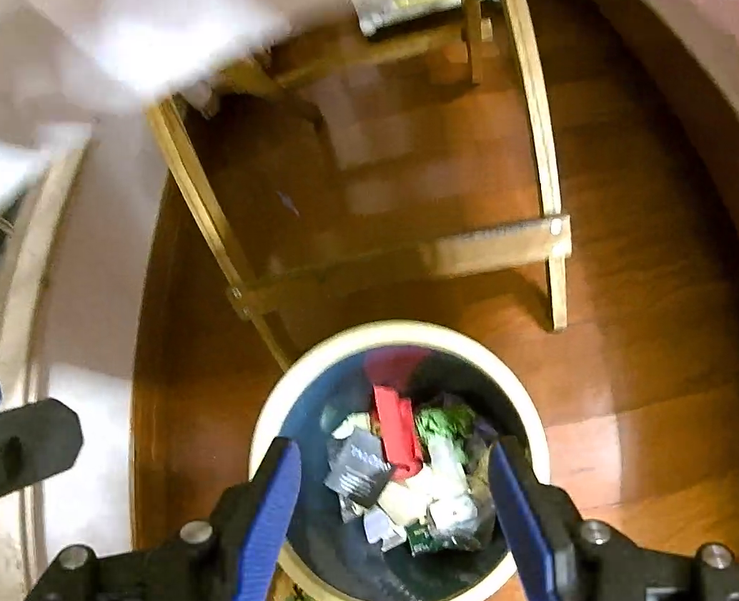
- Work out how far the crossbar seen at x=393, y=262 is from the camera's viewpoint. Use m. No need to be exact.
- Around 0.48 meters.
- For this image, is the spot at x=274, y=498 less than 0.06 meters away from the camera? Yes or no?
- No.
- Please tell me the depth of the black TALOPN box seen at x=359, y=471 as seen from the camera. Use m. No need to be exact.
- Around 0.42 meters.
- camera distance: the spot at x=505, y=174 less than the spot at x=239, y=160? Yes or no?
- Yes.
